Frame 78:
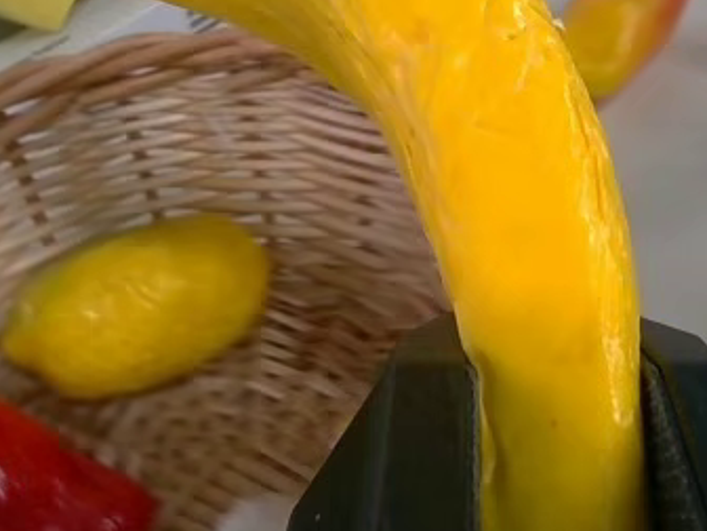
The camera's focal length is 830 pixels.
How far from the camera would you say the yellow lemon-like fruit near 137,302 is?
25.2 cm
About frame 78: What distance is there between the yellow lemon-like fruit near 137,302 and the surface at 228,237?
3.4 cm
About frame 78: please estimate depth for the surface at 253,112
25.4 cm
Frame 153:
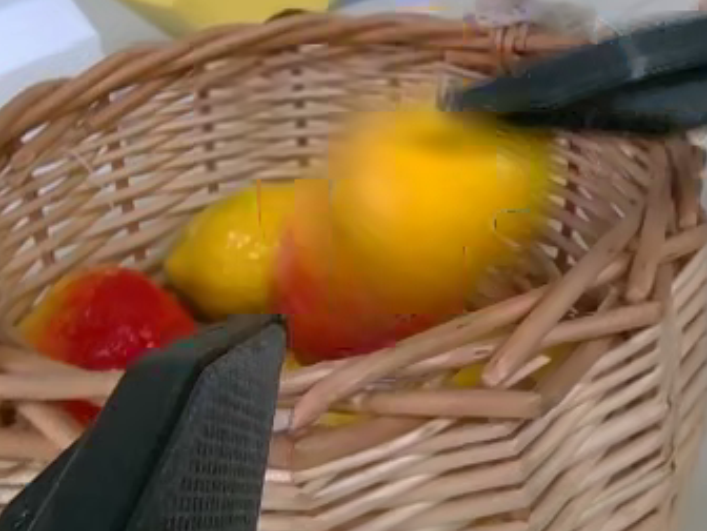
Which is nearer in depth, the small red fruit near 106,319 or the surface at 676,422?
the surface at 676,422
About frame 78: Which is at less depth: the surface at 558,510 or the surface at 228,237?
the surface at 558,510
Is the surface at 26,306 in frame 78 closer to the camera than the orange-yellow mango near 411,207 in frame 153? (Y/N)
N
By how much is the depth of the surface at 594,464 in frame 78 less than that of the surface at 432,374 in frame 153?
6.5 cm
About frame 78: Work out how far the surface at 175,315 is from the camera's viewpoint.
25.4 cm
